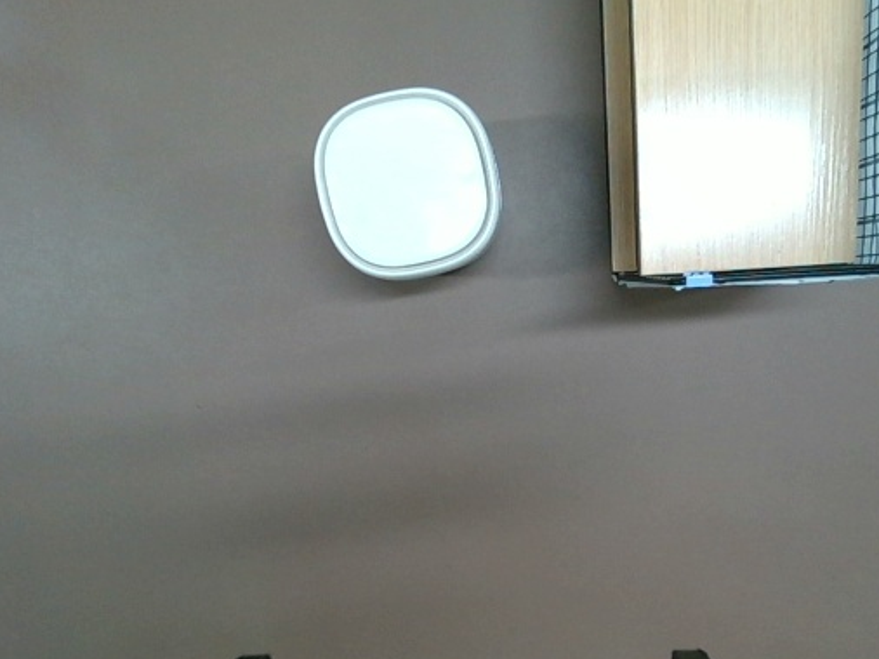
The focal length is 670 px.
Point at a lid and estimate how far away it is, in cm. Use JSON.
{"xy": [403, 160], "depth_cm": 48.4}
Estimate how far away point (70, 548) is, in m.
0.699
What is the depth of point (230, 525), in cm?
69.3
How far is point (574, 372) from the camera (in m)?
0.659
